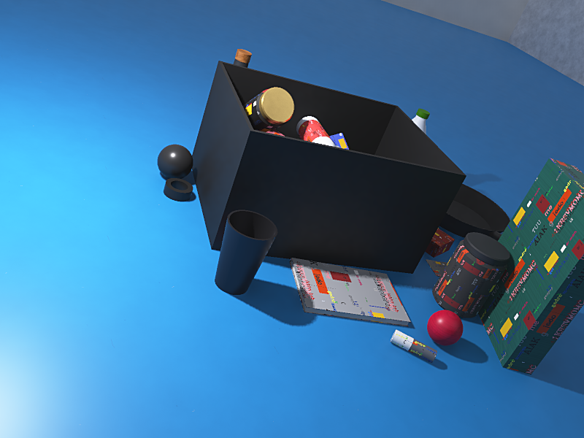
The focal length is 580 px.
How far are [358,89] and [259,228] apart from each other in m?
1.36

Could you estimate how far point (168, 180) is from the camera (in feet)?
3.48

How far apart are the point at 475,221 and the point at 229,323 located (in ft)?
2.70

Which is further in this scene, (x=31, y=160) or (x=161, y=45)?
(x=161, y=45)

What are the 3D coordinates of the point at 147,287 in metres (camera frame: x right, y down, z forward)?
(-0.205, 0.098, 0.825)

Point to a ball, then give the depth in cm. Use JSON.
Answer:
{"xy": [175, 161], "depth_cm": 106.6}

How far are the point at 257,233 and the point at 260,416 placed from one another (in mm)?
285

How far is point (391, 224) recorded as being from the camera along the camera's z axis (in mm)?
1027

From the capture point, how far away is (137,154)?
114.5 cm

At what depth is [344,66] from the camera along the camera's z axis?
234.7cm

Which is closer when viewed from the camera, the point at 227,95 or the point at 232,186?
the point at 232,186

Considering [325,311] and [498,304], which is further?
[498,304]

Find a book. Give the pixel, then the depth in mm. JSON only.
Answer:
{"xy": [347, 293], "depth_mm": 963}

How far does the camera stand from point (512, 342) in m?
0.94

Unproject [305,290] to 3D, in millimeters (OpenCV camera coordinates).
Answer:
(22, 114, 930)

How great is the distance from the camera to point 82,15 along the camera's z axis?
1762 mm

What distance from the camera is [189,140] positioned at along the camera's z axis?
50.30 inches

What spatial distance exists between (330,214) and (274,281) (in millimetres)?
149

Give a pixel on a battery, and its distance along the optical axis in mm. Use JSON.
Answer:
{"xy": [414, 346], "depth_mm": 891}

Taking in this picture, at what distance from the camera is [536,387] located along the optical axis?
93.5 centimetres
